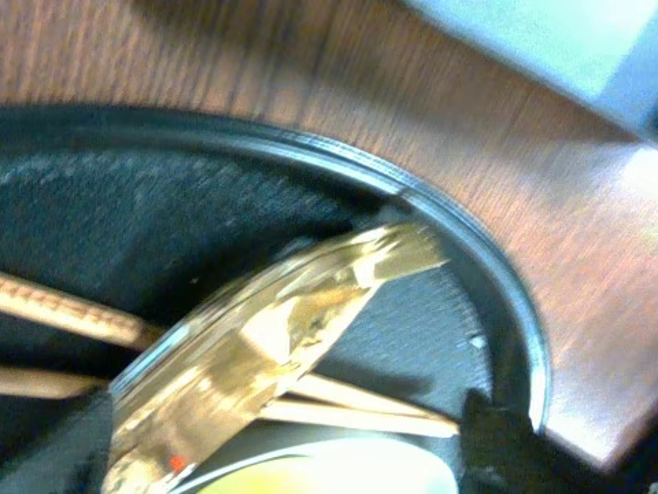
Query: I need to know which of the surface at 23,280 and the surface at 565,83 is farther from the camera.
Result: Probably the surface at 565,83.
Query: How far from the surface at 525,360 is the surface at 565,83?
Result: It comes to 4 in.
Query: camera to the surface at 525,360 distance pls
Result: 8 in.
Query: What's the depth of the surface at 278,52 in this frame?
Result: Somewhere near 5 in.
